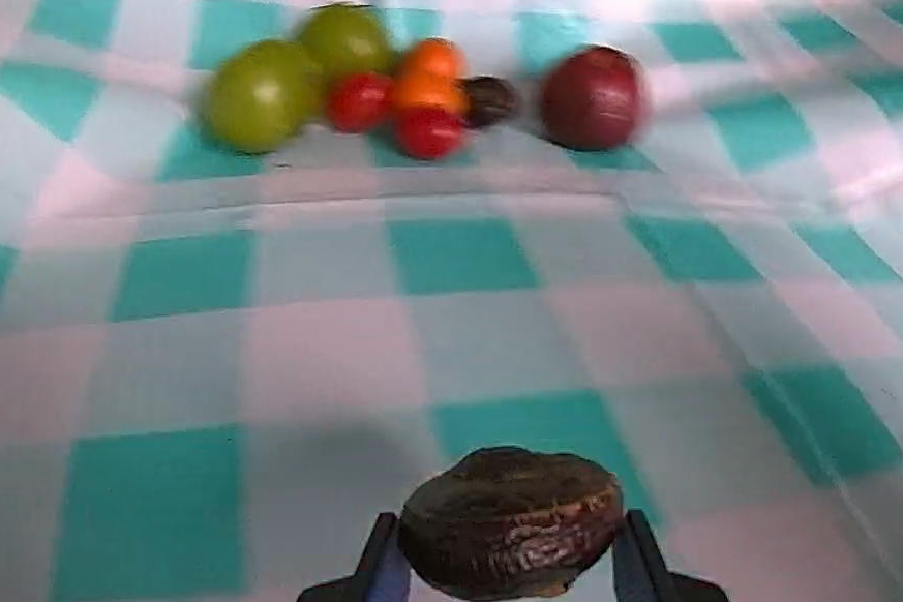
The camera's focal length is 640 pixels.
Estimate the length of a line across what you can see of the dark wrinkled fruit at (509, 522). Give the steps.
Real size ≈ 3.9 cm
Edges: (398, 532), (625, 513)
Apparent size = √((625 - 398)² + (532 - 513)²) = 228 px
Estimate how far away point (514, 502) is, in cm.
10.1
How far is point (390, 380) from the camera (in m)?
0.201
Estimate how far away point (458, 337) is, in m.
0.221
